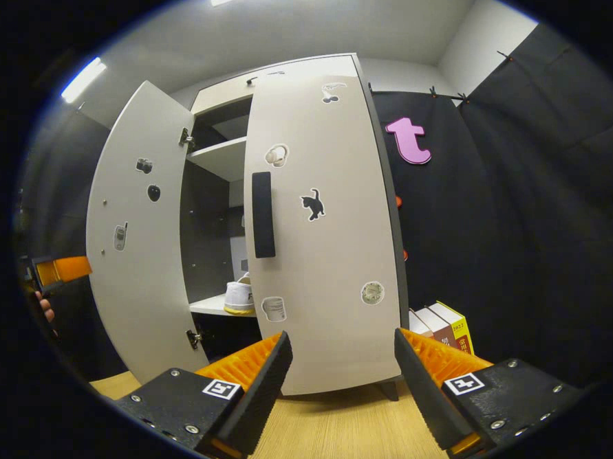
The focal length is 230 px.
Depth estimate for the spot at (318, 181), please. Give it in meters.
0.418 m
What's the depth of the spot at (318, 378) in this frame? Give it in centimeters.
36.2 cm
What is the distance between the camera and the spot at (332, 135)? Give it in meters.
0.430 m
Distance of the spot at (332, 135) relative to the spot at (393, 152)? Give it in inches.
22.2 in
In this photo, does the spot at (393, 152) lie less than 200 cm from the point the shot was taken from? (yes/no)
yes
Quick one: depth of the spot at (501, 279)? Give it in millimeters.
650 mm
